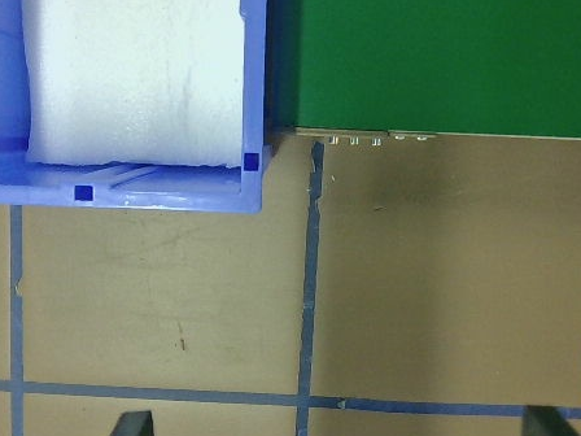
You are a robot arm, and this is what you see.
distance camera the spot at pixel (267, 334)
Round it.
In this image, the depth of the spot at pixel (267, 334) is roughly 0.50 m.
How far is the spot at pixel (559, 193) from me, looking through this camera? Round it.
The depth of the spot at pixel (559, 193) is 0.48 m.
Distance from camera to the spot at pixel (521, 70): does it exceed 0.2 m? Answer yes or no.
Yes
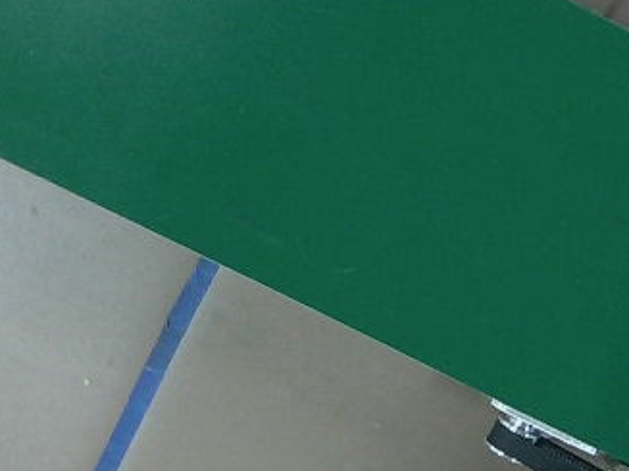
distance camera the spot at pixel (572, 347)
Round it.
In this image, the depth of the spot at pixel (572, 347) is roughly 0.34 m.
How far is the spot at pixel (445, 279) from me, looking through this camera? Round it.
The depth of the spot at pixel (445, 279) is 0.34 m.
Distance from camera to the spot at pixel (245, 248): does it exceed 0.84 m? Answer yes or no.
No
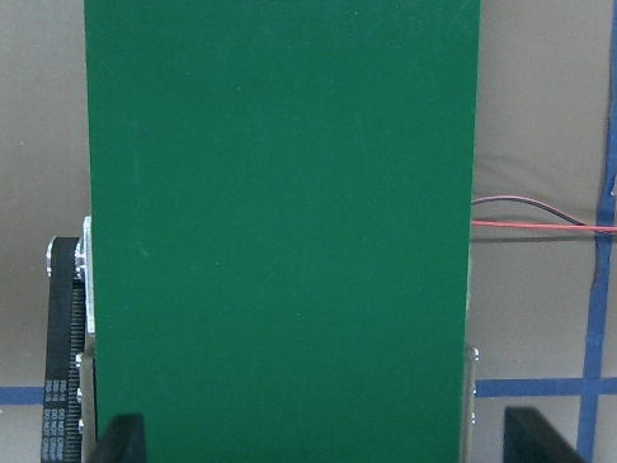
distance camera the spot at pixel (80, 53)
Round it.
In this image, the depth of the spot at pixel (80, 53) is roughly 0.28 m.
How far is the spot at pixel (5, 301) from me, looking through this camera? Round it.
The depth of the spot at pixel (5, 301) is 0.30 m.
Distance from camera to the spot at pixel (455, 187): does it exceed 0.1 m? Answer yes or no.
Yes
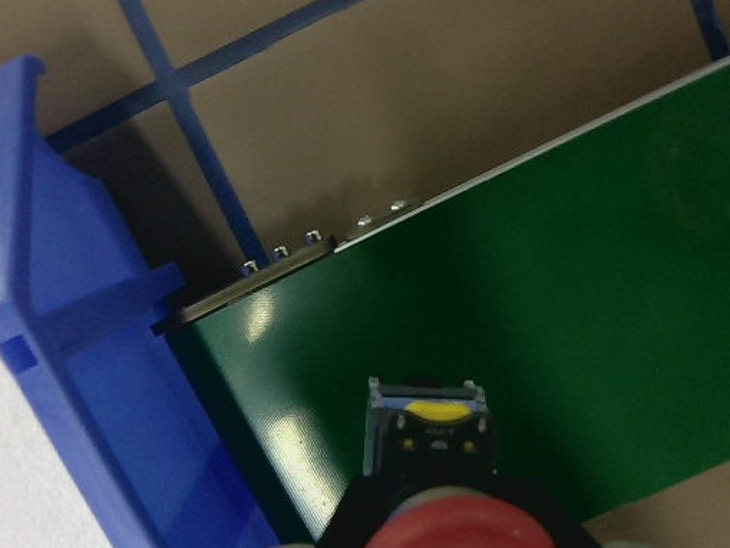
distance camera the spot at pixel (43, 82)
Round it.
In this image, the depth of the spot at pixel (43, 82) is roughly 0.33 m.
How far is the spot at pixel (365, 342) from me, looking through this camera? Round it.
The depth of the spot at pixel (365, 342) is 0.26 m.
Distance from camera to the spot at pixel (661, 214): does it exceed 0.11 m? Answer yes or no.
Yes
